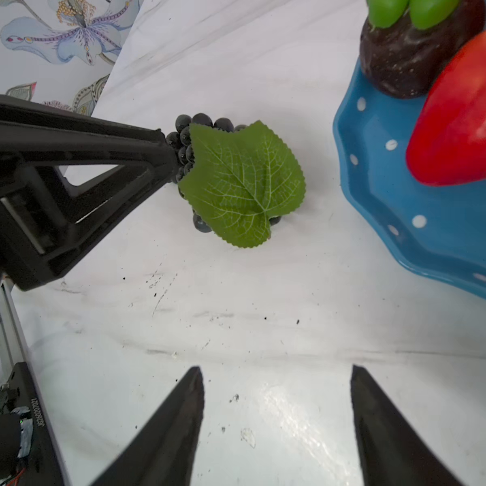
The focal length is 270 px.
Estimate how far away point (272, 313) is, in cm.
20.2
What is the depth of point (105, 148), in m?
0.116
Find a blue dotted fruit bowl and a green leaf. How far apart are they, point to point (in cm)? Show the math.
Blue dotted fruit bowl: pixel (475, 235), depth: about 14.1 cm
Green leaf: pixel (243, 186), depth: about 14.9 cm
Difference in the image plane: about 12.4 cm
Depth difference = 14.9 - 14.1 = 0.8 cm
Distance = sqrt(difference in the image plane^2 + depth difference^2) = sqrt(12.4^2 + 0.8^2) = 12.4 cm
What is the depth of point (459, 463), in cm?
13.0
